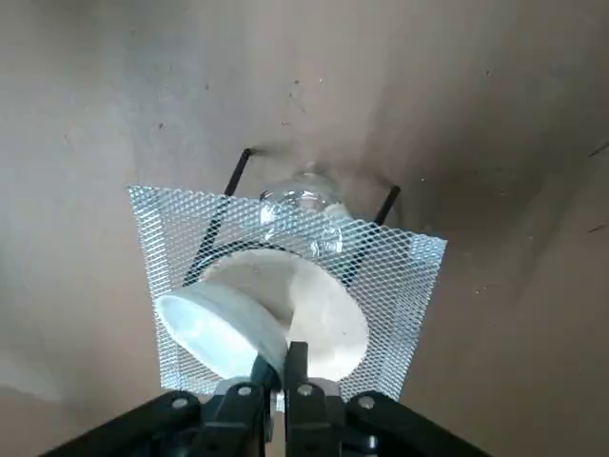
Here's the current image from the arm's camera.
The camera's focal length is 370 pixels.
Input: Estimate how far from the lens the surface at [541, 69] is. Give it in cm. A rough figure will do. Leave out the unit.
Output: 21
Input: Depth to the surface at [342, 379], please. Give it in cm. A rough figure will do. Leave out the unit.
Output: 17
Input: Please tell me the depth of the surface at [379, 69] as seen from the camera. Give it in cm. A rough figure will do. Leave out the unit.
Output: 23
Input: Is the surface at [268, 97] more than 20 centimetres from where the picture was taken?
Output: Yes.
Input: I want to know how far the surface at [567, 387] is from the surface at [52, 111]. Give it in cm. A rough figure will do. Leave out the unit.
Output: 48
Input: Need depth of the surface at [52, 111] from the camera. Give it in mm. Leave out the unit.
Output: 287
